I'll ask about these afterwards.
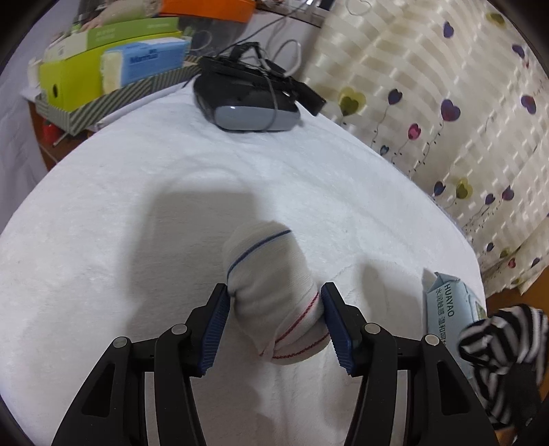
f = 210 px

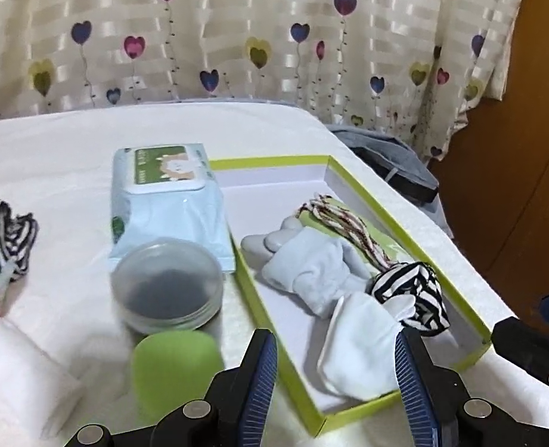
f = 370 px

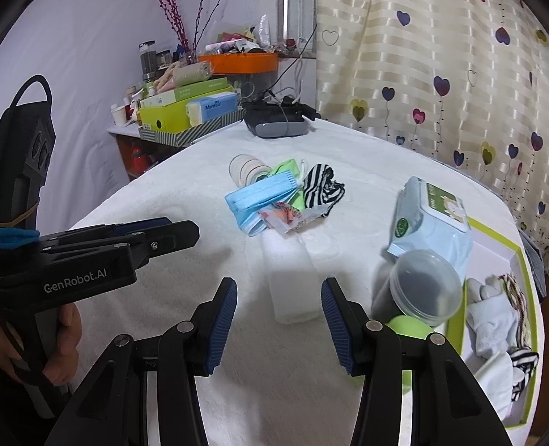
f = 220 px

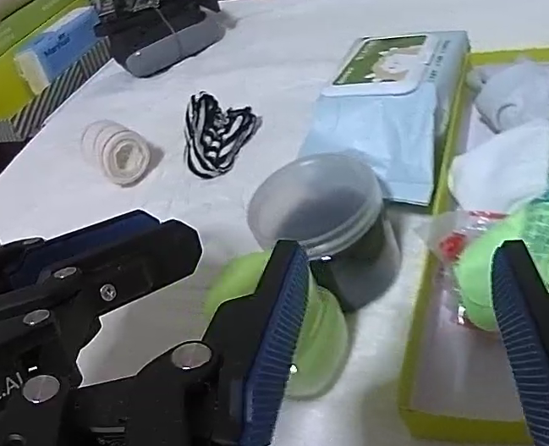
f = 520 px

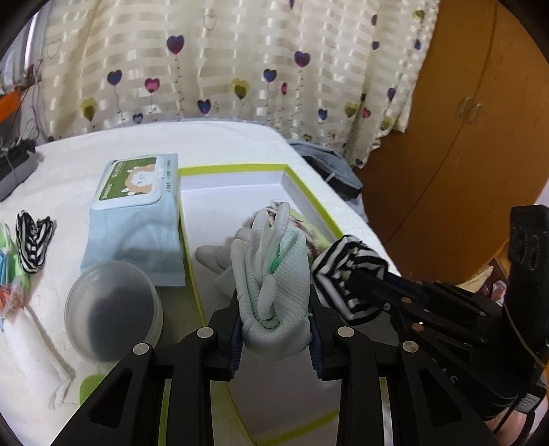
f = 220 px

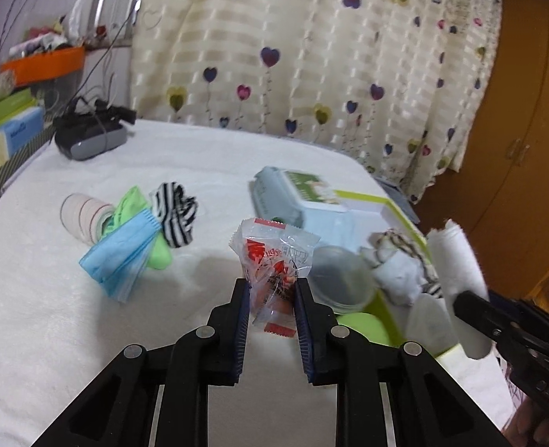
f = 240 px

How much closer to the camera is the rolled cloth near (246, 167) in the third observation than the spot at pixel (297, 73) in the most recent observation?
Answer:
31.4 cm
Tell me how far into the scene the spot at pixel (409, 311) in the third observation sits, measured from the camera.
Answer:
12.7 cm
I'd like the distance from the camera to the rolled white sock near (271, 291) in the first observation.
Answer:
9.5 cm
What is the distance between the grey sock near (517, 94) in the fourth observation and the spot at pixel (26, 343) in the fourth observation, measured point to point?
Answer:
29.1 cm
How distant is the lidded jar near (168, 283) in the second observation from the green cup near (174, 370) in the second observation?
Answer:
5.9 cm
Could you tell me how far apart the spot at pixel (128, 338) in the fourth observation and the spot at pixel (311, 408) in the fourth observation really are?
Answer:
13.2 cm
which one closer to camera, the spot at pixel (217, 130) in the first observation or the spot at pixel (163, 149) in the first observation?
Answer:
the spot at pixel (163, 149) in the first observation
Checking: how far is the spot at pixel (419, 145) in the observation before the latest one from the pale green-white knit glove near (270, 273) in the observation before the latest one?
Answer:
93.4 cm
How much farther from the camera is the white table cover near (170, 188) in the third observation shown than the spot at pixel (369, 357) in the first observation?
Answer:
27.0 cm
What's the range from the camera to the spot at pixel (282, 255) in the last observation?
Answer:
12.2 cm
